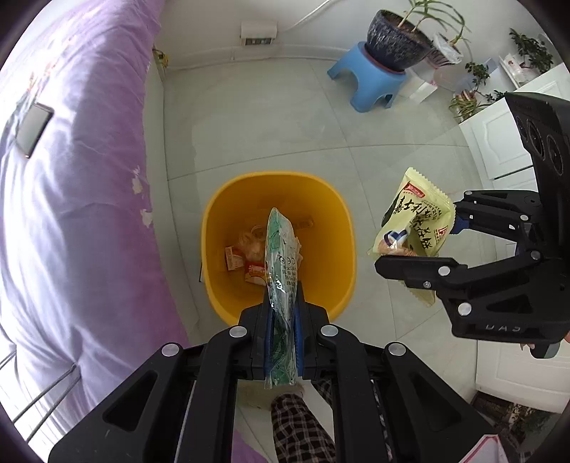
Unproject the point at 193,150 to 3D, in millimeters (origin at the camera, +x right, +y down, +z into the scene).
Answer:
(-297, -278, 641)

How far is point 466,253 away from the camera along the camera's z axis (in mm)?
863

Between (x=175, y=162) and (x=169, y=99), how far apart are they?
29.5cm

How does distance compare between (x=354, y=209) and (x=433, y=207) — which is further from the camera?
(x=354, y=209)

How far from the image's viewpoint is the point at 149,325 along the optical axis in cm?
19.6

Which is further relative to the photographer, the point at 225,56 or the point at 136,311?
the point at 225,56

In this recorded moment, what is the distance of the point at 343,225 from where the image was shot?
32.0 cm

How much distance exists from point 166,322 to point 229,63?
38.40 inches

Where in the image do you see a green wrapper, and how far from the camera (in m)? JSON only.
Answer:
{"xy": [280, 256], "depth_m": 0.101}

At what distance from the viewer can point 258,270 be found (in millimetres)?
469

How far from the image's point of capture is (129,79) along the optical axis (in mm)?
218

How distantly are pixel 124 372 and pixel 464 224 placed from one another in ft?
1.072

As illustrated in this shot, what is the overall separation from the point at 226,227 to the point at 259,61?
2.664ft

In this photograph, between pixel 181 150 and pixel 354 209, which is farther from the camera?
pixel 354 209

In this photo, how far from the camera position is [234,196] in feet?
1.056

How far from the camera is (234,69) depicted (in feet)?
2.322

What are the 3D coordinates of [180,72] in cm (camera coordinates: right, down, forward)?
(-43.6, -68.2, 65.7)

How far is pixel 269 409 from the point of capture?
518mm
